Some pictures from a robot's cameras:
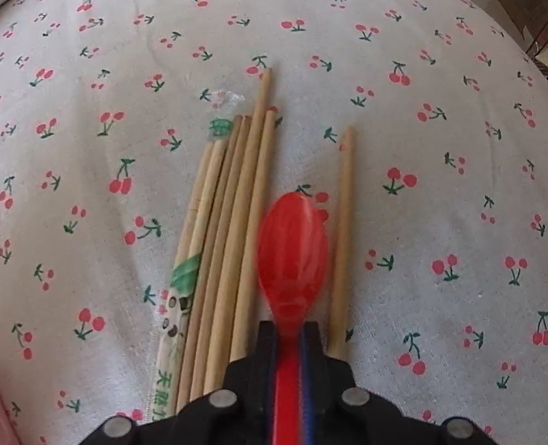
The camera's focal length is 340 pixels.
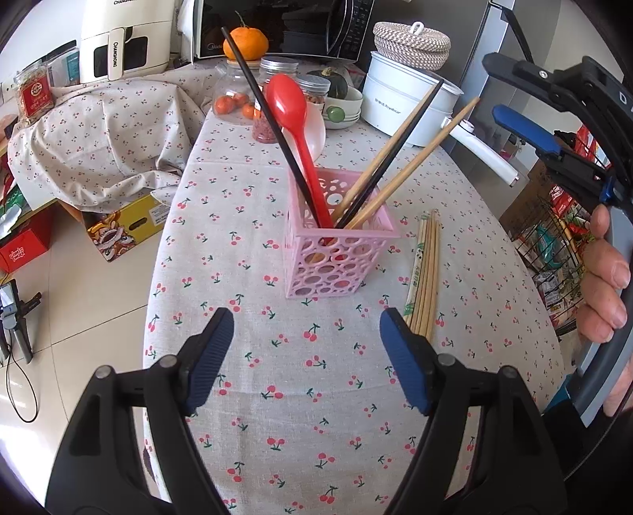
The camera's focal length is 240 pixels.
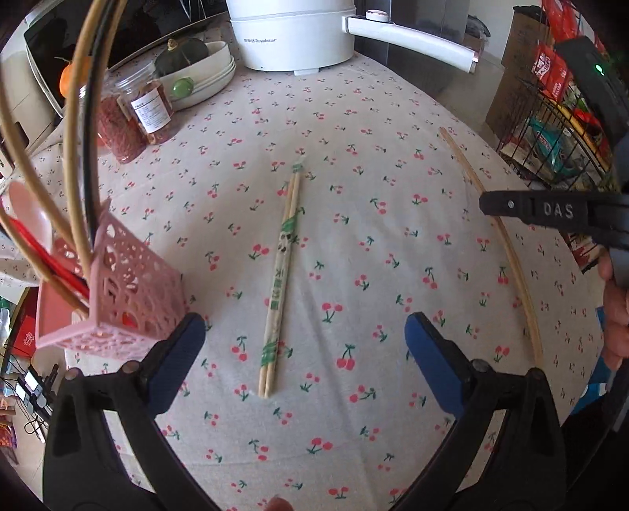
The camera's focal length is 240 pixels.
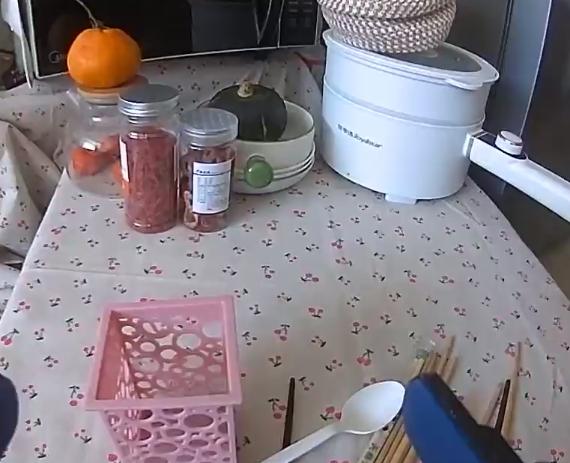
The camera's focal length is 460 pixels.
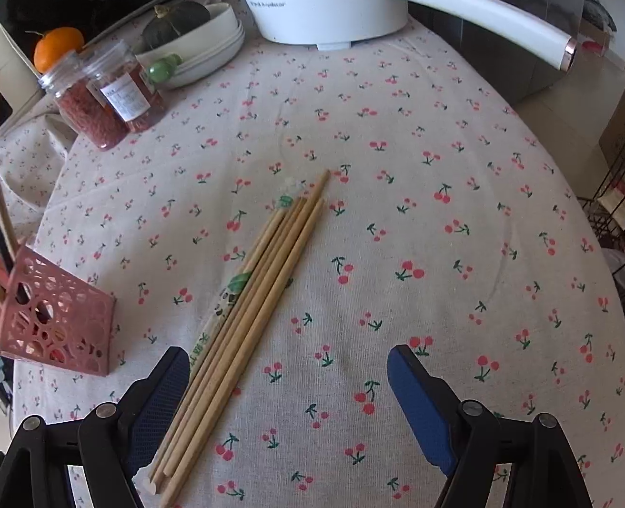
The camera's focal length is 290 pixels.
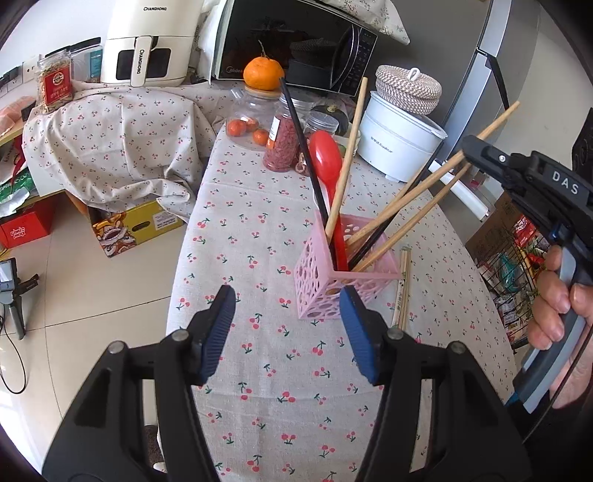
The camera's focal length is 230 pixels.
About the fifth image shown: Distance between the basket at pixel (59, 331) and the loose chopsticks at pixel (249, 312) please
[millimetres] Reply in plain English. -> My estimate is 134 mm.
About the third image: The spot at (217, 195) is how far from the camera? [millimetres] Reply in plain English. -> Depth: 224 mm.
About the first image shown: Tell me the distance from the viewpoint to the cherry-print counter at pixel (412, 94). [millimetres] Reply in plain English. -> I'd estimate 160 mm.
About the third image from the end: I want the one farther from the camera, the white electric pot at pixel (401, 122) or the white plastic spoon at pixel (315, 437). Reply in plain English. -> That's the white electric pot.
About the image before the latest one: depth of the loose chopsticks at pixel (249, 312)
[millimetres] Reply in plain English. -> Around 170 mm.
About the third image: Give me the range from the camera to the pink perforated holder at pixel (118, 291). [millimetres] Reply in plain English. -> 97 mm from the camera.
